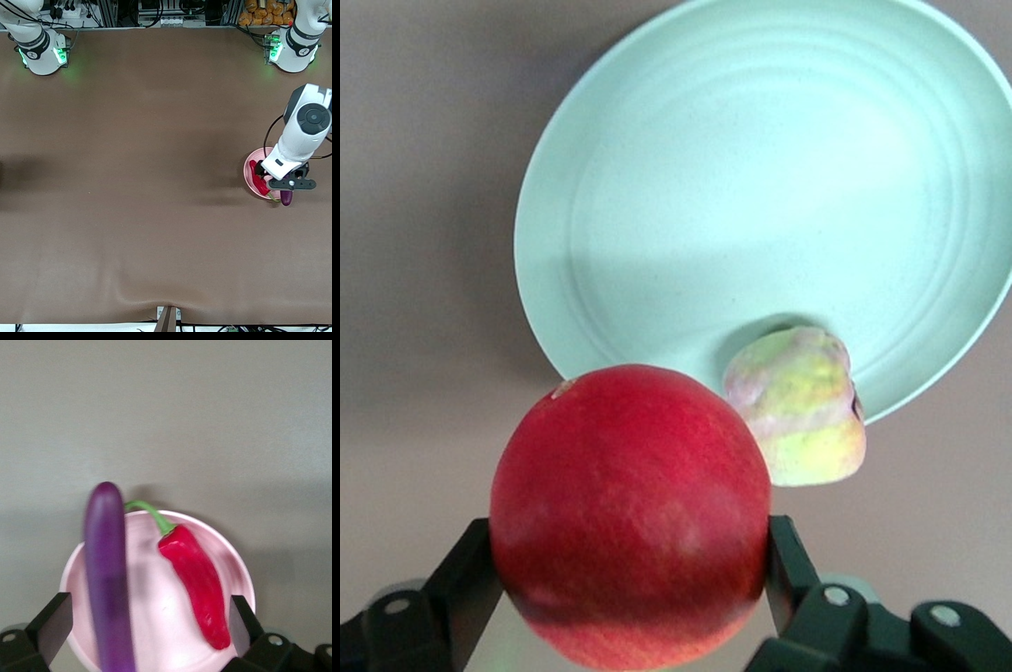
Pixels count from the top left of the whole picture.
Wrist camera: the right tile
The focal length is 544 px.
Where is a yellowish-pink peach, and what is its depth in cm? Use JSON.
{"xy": [794, 405], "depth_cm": 23.8}
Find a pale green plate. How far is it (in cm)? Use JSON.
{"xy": [777, 212], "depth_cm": 24.7}
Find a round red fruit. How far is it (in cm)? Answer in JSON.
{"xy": [630, 511], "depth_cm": 11.0}
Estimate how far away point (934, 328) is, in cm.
27.2
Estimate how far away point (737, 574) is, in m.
0.12
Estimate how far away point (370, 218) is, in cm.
24.5
